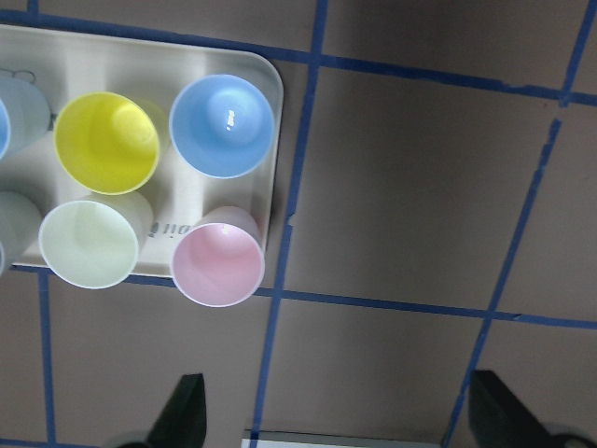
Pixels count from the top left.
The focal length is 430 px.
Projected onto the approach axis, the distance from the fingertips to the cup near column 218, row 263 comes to 25.1 cm.
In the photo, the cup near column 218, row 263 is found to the left of the gripper.
